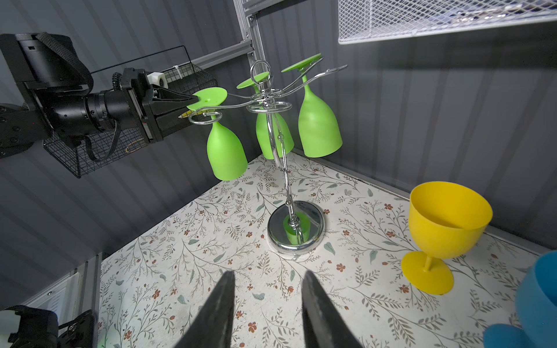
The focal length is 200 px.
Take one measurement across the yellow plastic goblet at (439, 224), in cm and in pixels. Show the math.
Physical size ≈ 18.3 cm
Opposite edges: (408, 280), (462, 186)
Size in pixels = sqrt((462 - 408)^2 + (280 - 186)^2) = 108 px
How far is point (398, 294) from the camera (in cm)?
34.0
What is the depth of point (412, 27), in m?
0.253
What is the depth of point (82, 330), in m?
0.429
